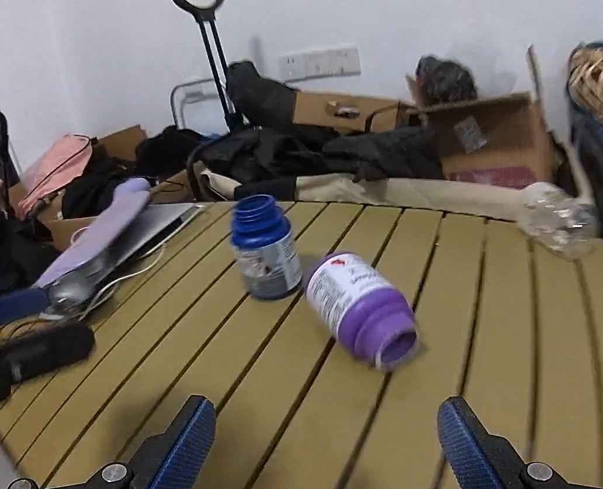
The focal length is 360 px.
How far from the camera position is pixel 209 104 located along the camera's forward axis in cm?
119.7

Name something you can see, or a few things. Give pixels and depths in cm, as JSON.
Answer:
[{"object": "dark blue bottle", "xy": [265, 257], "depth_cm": 34.3}, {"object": "purple cup-like bottle", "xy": [359, 310], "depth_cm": 25.6}]

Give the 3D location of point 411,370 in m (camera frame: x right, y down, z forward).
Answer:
(0.086, 0.097, 0.260)

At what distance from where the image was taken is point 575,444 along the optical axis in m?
0.163

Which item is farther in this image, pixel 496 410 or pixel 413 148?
pixel 413 148

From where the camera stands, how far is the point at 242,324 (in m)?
0.348

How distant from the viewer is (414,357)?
27.0 cm

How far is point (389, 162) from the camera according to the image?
1.698ft

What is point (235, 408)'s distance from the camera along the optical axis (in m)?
0.259

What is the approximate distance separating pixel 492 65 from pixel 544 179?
38.3cm

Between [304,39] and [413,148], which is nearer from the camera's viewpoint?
[413,148]

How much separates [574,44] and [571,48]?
1.5cm

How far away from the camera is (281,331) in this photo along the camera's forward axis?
1.080 feet

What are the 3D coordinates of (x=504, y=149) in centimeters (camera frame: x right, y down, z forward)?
(33.8, -17.6, 52.9)

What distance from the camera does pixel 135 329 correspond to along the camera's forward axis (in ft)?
1.233

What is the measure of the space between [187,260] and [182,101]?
0.991 metres

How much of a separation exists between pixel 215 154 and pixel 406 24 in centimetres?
59.8

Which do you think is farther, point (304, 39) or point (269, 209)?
point (304, 39)
